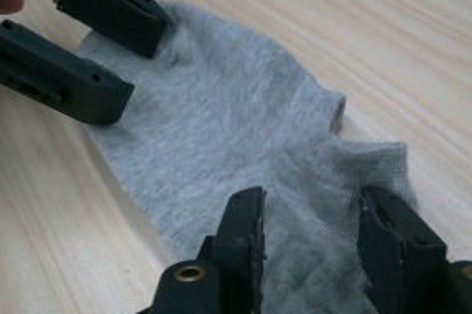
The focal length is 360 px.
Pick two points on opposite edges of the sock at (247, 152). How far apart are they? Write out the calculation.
True span ~ 7.8 cm
Edges: (170, 250), (310, 74)
Span in the image = sqrt((310 - 170)**2 + (250 - 74)**2) = 225 px
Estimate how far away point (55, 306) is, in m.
0.126
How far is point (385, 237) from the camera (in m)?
0.076
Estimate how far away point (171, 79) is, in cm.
16.1
